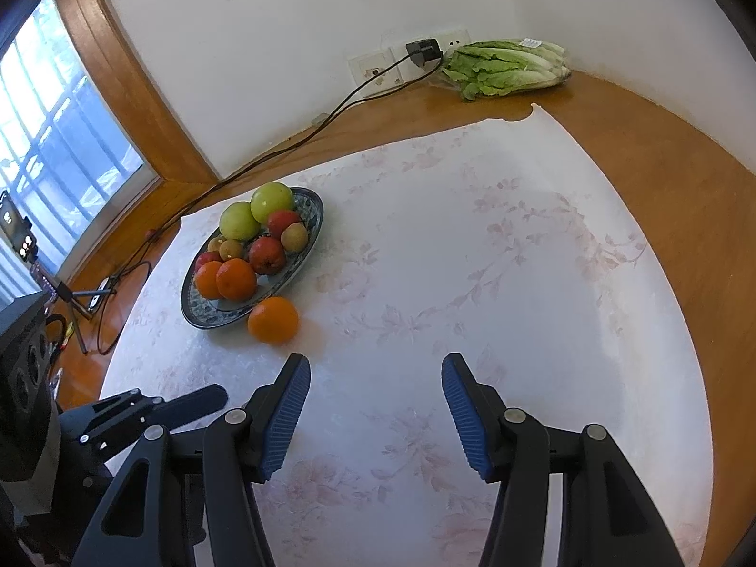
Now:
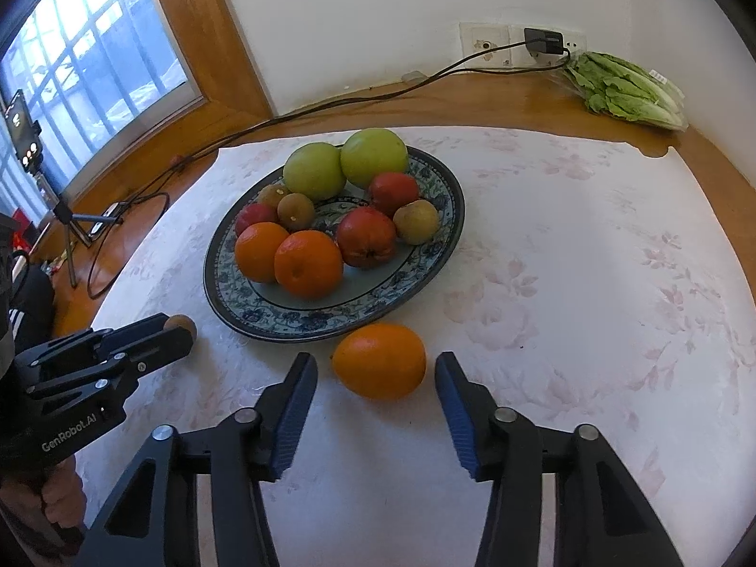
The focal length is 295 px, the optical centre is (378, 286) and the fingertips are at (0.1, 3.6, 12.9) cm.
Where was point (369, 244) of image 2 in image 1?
[265, 258]
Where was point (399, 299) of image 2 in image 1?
[285, 286]
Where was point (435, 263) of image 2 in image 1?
[306, 260]
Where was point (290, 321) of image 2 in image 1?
[231, 316]
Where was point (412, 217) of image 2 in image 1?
[287, 236]
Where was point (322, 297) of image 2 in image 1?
[247, 298]
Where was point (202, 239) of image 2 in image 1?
[179, 286]
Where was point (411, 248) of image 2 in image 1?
[296, 255]
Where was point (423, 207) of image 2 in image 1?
[293, 228]
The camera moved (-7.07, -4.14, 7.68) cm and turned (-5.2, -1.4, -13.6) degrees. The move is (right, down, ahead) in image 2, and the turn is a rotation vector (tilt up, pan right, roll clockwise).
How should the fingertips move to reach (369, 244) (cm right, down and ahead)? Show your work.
Match in image 1: (265, 258)
Lens distortion: too large to triangulate
Estimated depth ≈ 14.3 cm
Right of the camera = (x - centre x) * depth / focal length = (369 - 378) * 14.3 / 295 = -0.4 cm
Down from the camera = (y - centre y) * depth / focal length = (244 - 286) * 14.3 / 295 = -2.0 cm
From the fingertips = (right, down, depth) - fingertips = (-0.4, -2.0, 14.3) - (0.1, 3.6, 12.9) = (-0.5, -5.6, 1.4) cm
If I closed now, would that point be between the fingertips? no
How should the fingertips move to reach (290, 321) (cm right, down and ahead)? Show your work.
Match in image 1: (231, 316)
Lens distortion: small
Corrected for the turn = (231, 316) rotated by (5.2, 1.4, 13.6) degrees = (240, 255)
Parallax in y = 255 - 321 = -66 px
Pixels from centre = 255 - 286 = -31 px
Depth = (focal length * move down - pixels from centre * move ahead) / parallax = (295 * (-4.14) - (-31) * 7.68) / (-66) = (-1221.3 - (-238.08)) / (-66) = -983.22 / (-66) = 14.9 cm
Right of the camera ≈ -4.6 cm
Down from the camera ≈ 1.9 cm
From the fingertips = (right, down, depth) - fingertips = (-4.6, 1.9, 14.9) - (0.1, 3.6, 12.9) = (-4.7, -1.7, 2.0) cm
If I closed now, would that point be between the fingertips? no
